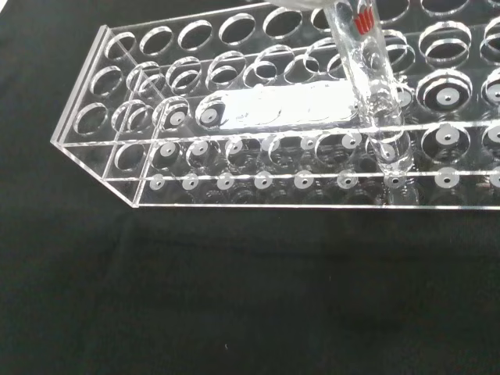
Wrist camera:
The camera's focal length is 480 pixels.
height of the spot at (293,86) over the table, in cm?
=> It's 6.1 cm up.
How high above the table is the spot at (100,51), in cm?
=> It's 7.1 cm up.
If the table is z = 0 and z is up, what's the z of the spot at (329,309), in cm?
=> Its height is 0.0 cm.
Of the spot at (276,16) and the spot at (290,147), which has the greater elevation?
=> It's the spot at (276,16).
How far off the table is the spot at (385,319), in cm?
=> Its height is 0.0 cm.
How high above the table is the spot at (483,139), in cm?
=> Its height is 3.4 cm.
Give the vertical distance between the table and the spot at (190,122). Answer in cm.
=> It's 5.1 cm up.
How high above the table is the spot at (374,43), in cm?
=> Its height is 9.9 cm.
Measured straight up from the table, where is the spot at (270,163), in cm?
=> It's 2.2 cm up.
